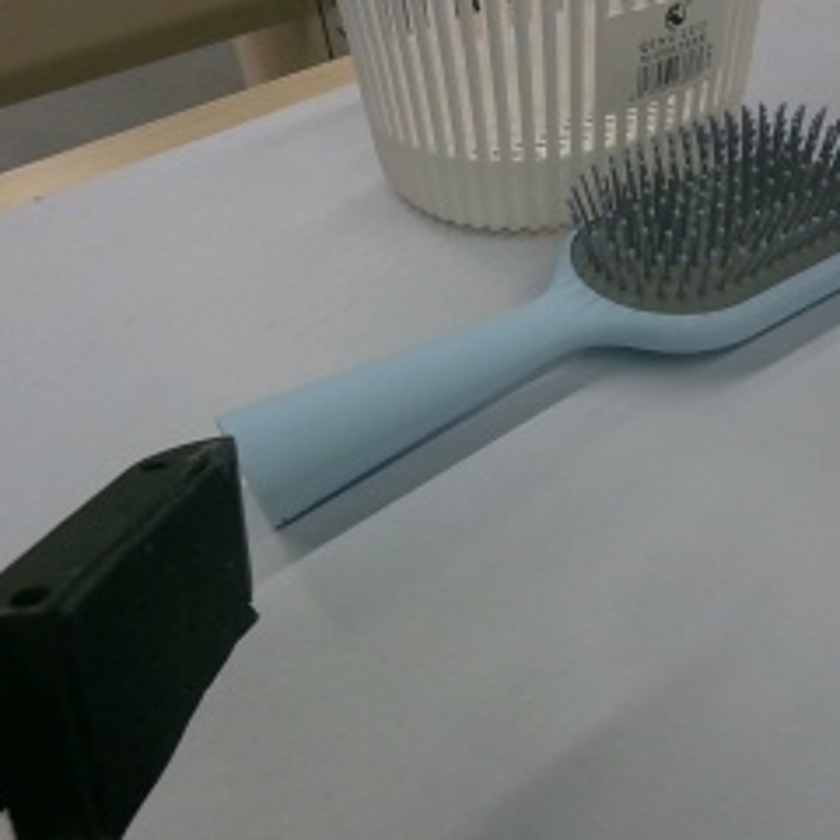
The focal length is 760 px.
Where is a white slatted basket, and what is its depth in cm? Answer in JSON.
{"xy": [533, 106], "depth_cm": 23.9}
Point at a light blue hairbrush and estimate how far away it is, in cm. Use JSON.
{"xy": [586, 313], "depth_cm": 22.6}
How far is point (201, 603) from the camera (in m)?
0.081
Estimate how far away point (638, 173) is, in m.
0.262
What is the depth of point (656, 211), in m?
0.241
